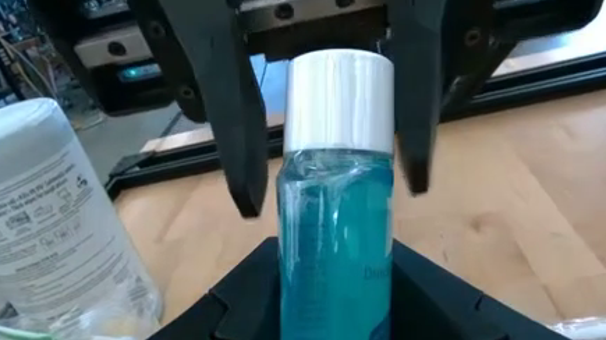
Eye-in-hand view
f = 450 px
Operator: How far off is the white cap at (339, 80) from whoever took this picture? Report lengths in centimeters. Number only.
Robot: 8.4
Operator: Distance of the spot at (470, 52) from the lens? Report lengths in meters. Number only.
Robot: 0.144
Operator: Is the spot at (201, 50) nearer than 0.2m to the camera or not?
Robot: Yes
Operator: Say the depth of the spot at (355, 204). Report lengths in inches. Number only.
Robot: 3.1
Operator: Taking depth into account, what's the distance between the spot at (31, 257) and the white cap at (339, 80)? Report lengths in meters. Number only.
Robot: 0.309
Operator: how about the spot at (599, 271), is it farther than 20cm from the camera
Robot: Yes
